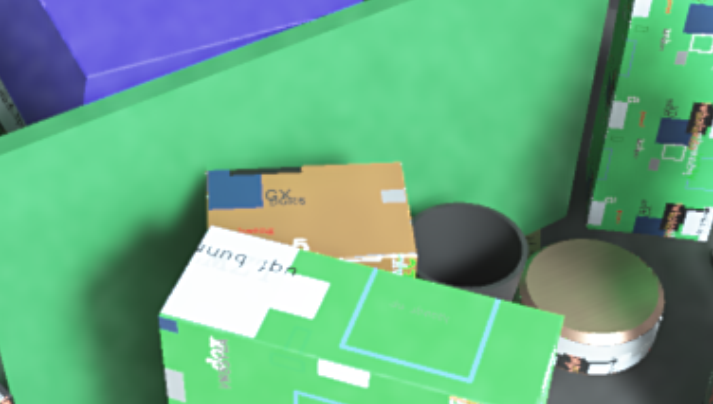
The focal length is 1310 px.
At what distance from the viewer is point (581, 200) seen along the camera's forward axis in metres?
0.88

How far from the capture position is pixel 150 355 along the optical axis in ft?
2.31

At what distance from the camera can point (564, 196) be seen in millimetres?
849

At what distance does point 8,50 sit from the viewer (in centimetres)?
66.5

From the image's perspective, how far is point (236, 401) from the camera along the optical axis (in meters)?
0.55

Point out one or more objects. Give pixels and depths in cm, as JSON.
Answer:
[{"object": "box", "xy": [681, 69], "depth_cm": 76.4}]

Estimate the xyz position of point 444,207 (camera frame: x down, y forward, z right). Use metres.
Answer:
(0.003, 0.746, 0.050)

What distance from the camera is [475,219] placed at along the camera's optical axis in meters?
0.75

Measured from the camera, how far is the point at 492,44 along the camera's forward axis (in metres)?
0.71

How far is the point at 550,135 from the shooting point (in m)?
0.80
